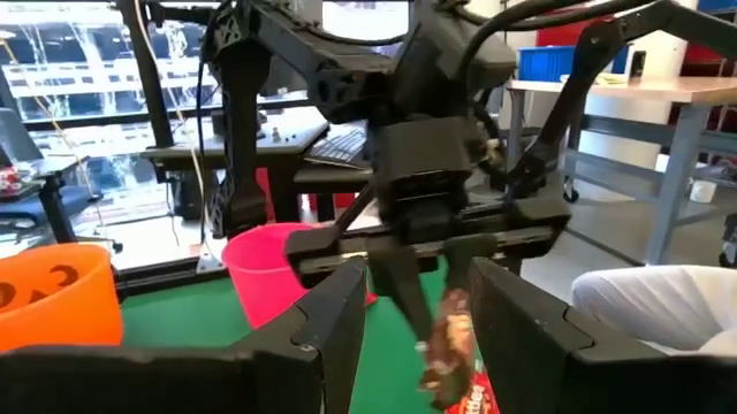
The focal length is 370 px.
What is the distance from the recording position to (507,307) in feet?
0.240

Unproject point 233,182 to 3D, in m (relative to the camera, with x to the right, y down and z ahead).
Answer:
(-0.218, -0.045, 0.584)

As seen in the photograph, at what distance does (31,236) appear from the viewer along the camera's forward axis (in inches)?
86.66

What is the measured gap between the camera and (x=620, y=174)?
245.0 centimetres

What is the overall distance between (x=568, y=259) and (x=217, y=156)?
204.7cm

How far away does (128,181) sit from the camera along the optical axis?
10.010 feet

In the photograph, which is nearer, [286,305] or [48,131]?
[286,305]

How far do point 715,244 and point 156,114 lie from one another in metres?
2.913

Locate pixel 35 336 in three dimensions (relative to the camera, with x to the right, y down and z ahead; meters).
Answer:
(-0.346, 0.129, 0.380)

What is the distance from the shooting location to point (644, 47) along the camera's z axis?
2191 mm

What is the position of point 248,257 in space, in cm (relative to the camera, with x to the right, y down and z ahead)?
(-18.4, 6.9, 55.5)

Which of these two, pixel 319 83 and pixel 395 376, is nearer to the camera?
pixel 319 83

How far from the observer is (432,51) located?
23.2cm

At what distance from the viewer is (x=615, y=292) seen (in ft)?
2.525

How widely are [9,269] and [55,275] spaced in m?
0.046

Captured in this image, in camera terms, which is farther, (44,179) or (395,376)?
(44,179)

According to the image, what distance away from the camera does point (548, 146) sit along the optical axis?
758 mm

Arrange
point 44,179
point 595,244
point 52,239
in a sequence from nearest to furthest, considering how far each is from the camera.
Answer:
point 44,179 → point 52,239 → point 595,244

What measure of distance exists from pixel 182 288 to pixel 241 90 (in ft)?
1.160

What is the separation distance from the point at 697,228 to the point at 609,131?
0.829m

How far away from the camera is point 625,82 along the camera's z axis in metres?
2.068

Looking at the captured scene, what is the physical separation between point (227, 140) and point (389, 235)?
1.346 ft

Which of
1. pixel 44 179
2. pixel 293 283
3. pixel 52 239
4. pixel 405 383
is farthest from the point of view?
pixel 52 239
